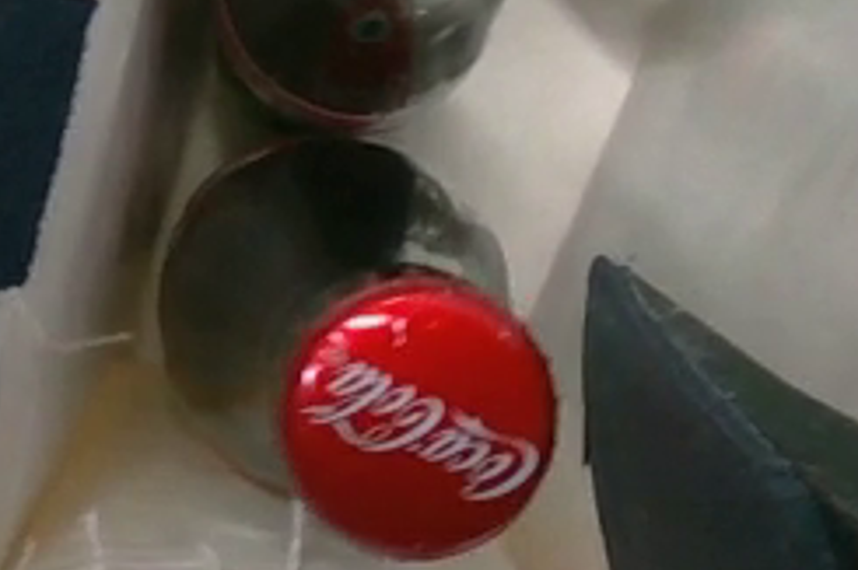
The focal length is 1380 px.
Input: Not the pixel distance, the real one: how far is the cola bottle near (344, 344) from the red cap near (421, 396) (cm)? Round it. Spell it out.
Output: one centimetre
Input: Distance of the cola bottle near (344, 344) from the lens (cm)? Round it. Spell it out.
Output: thirteen centimetres
Input: Before the grasp: does the red cap near (421, 396) fit within a 1.1 centimetres grip aperture?
Output: no
